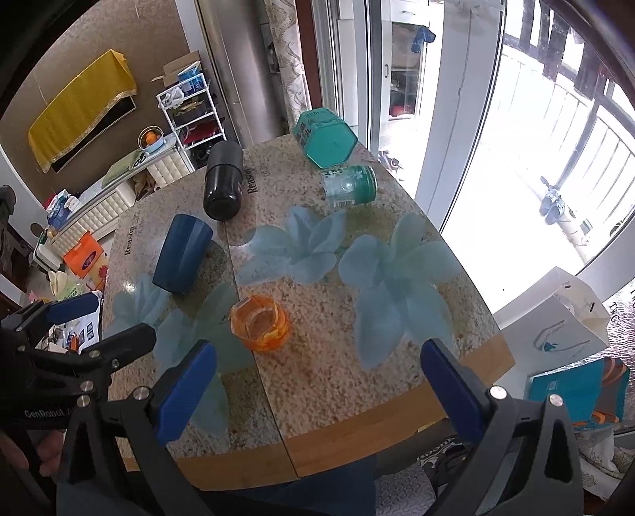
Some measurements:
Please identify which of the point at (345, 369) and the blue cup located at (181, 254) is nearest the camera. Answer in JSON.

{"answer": "point at (345, 369)"}

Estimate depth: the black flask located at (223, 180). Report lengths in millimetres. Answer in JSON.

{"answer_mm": 374}

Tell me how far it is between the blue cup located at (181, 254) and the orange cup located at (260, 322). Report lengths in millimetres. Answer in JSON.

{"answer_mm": 158}

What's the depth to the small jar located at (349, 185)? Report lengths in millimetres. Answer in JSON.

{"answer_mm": 352}

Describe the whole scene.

A table with a speckled, stone-like top and a pale blue flower pattern holds several containers, with black and blue grippers reaching in from the lower edge. Behind it is a cluttered room with a white shelf rack and a yellow cloth draped over something on the wall. On the right, a glass door opens onto a bright balcony with a railing.

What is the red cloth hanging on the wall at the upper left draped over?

The cloth is yellow, draped over a dark panel.

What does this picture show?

A wide-angle view of two grippers at a flower-patterned table with a few containers on it, in a home beside a bright balcony.

